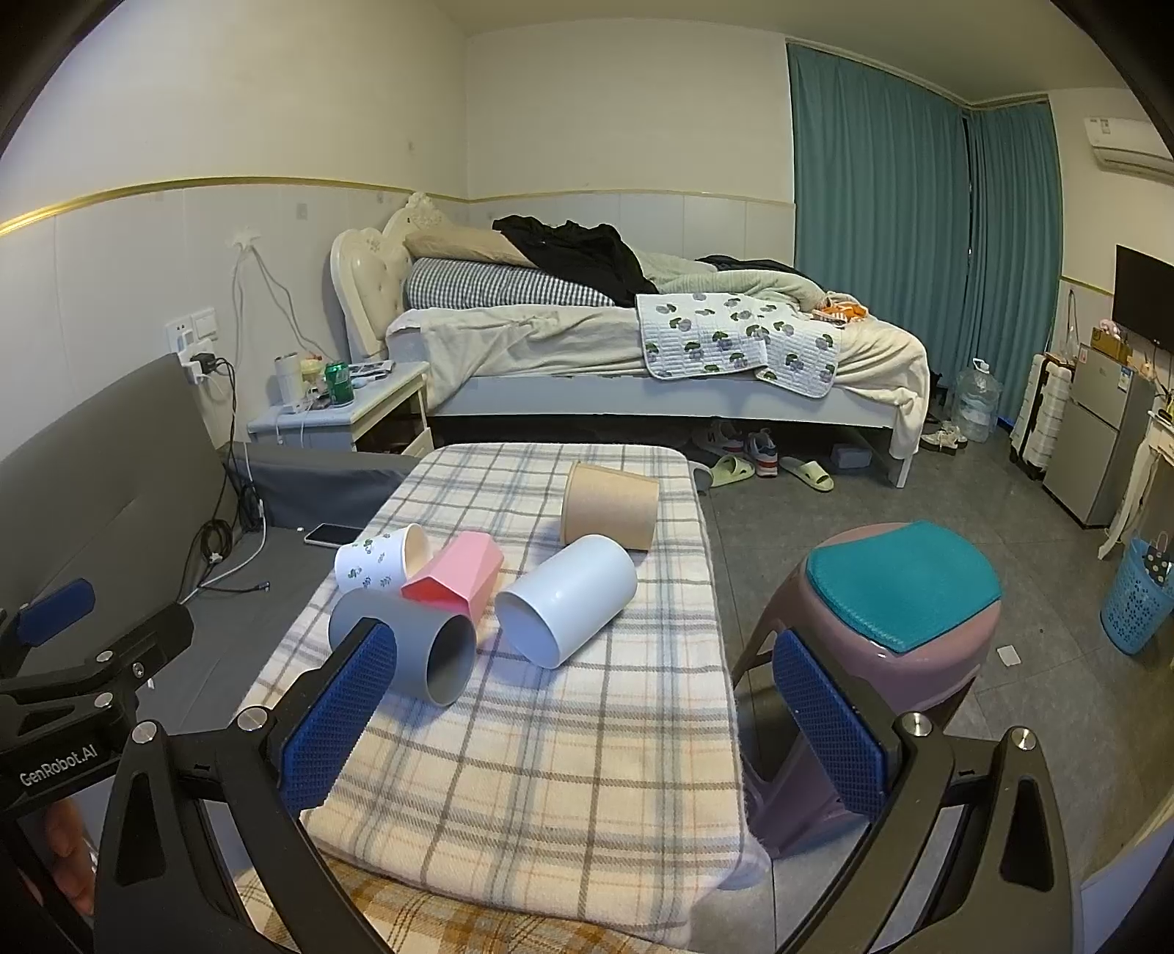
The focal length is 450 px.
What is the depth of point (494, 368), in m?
1.43
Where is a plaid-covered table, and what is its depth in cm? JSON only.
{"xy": [529, 793], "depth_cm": 24.0}
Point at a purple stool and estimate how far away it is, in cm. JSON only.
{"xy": [911, 678], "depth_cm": 35.7}
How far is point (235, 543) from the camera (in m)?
0.78
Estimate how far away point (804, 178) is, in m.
2.12
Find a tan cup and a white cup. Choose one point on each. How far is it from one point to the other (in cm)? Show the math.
Tan cup: at (610, 505), depth ≈ 41.9 cm
White cup: at (566, 599), depth ≈ 31.3 cm
Offset across the image ≈ 7.2 cm
Depth offset = 41.9 - 31.3 = 10.6 cm
Total distance = √(offset across the image² + depth offset²) = √(7.2² + 10.6²) = 12.8 cm
